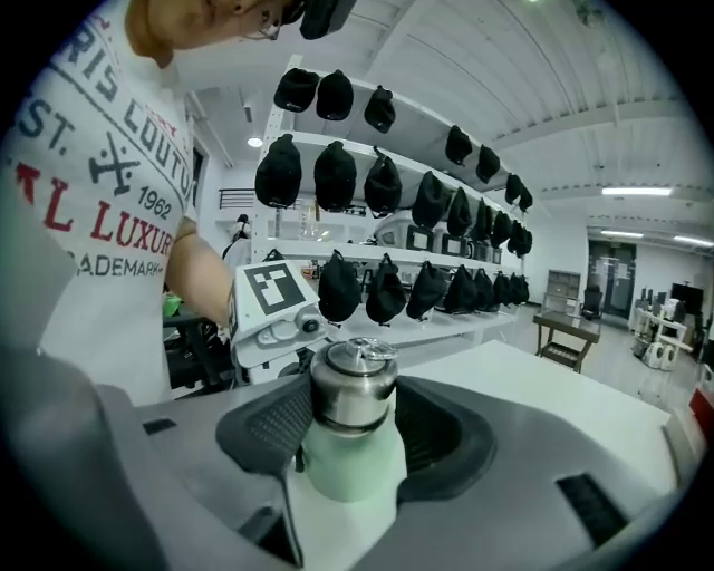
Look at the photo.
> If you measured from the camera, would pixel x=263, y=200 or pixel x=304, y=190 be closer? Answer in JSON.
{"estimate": "pixel x=263, y=200"}
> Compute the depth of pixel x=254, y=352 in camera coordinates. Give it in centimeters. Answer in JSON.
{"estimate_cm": 13.1}
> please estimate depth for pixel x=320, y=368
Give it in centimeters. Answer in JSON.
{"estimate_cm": 9.7}
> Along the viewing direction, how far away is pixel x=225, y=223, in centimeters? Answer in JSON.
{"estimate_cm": 444.8}
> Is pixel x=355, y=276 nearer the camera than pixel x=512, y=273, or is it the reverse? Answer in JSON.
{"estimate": "pixel x=355, y=276"}
